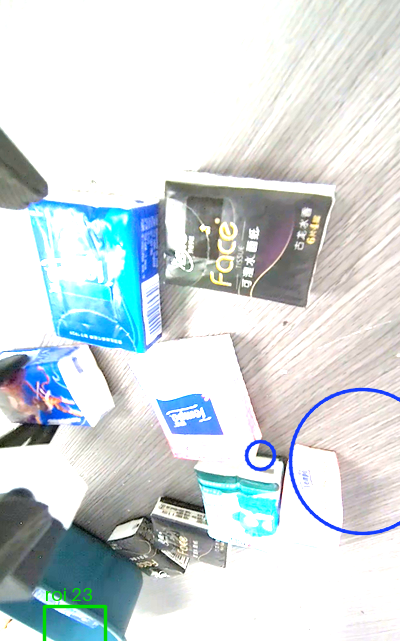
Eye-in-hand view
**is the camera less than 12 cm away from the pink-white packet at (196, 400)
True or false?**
false

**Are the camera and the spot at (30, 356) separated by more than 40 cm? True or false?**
false

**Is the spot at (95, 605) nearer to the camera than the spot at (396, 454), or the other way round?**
Pretty sure it's the spot at (396, 454).

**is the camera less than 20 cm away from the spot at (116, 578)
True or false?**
false

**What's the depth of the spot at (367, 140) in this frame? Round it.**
Estimated at 12 cm.

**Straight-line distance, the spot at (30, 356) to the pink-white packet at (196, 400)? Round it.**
Around 11 cm, point to point.

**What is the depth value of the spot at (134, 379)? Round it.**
The spot at (134, 379) sits about 22 cm away.

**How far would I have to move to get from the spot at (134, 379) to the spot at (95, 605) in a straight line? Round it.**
Estimated: 24 cm.

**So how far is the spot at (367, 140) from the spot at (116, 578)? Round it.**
Estimated: 41 cm.

